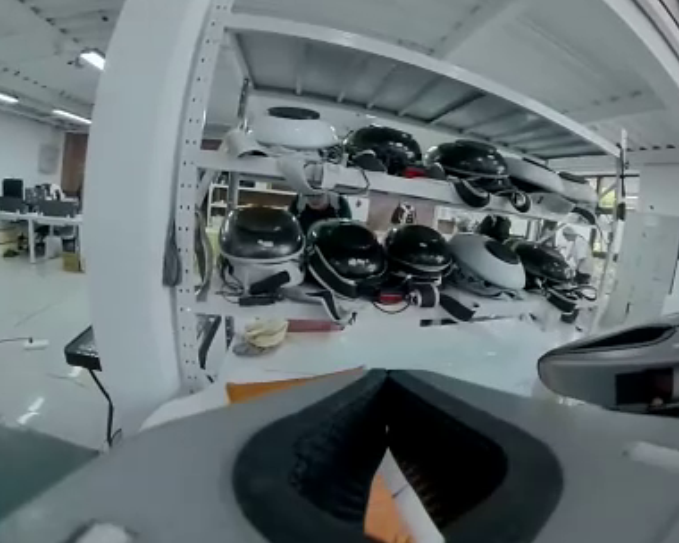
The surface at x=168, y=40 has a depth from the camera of 19 inches.
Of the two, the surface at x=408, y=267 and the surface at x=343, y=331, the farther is the surface at x=343, y=331.
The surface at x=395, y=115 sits 48 inches from the camera.
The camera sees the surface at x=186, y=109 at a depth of 24 inches.
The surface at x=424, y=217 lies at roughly 197 inches from the camera.
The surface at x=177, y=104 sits 23 inches from the camera.
